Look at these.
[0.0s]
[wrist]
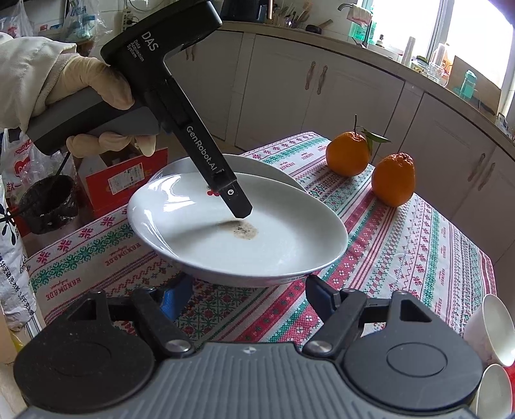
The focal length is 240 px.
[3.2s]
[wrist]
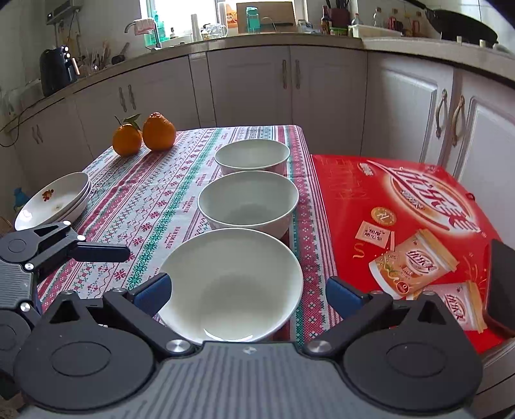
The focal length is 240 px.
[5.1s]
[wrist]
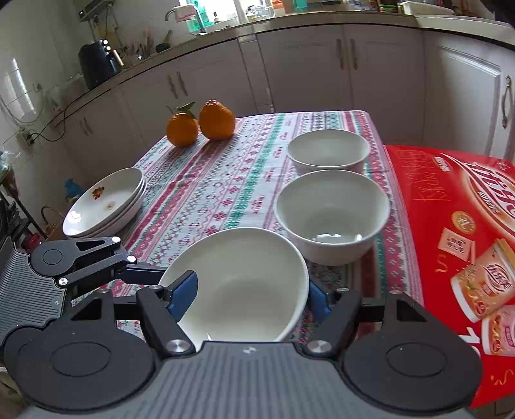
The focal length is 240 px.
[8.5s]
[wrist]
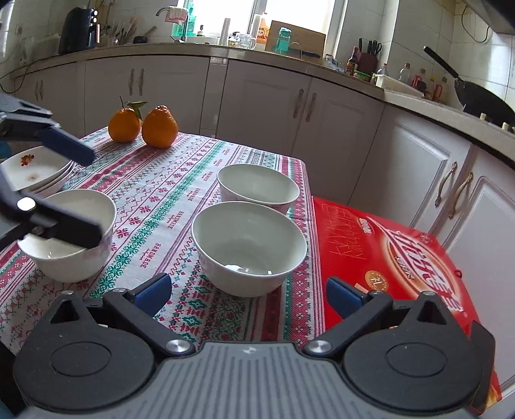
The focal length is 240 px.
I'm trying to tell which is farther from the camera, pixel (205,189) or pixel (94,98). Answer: Between pixel (94,98) and pixel (205,189), the one that lies farther from the camera is pixel (94,98).
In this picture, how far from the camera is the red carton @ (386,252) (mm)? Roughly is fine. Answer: The red carton @ (386,252) appears at a camera distance of 346 millimetres.
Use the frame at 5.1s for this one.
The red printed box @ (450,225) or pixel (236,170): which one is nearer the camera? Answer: Looking at the red printed box @ (450,225) and pixel (236,170), the camera sits closer to the red printed box @ (450,225).
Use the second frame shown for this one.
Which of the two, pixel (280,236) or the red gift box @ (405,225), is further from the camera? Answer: Between pixel (280,236) and the red gift box @ (405,225), the greater distance from the camera belongs to the red gift box @ (405,225).
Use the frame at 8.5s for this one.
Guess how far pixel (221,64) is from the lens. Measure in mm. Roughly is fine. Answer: From the lens, pixel (221,64) is about 895 millimetres away.
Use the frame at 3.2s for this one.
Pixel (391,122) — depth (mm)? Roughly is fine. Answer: The range from the camera to pixel (391,122) is 770 millimetres.
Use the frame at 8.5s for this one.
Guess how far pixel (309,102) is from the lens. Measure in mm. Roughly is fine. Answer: The estimated depth of pixel (309,102) from the camera is 961 millimetres.
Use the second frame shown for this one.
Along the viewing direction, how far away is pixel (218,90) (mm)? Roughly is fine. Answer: The camera sees pixel (218,90) at a depth of 1003 millimetres.
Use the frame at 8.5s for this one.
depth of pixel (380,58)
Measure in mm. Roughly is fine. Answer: By my estimate, pixel (380,58) is 1033 millimetres from the camera.
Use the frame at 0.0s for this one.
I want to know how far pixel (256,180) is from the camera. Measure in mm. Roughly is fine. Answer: Relative to the camera, pixel (256,180) sits at a depth of 220 millimetres.
